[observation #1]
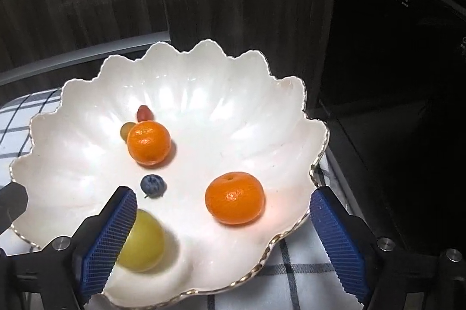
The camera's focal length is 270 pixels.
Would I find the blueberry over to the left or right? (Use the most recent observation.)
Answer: Left
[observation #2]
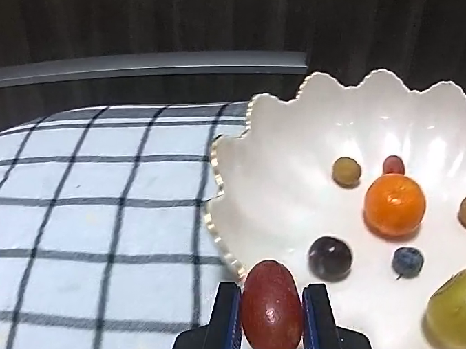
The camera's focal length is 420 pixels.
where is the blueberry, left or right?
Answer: Right
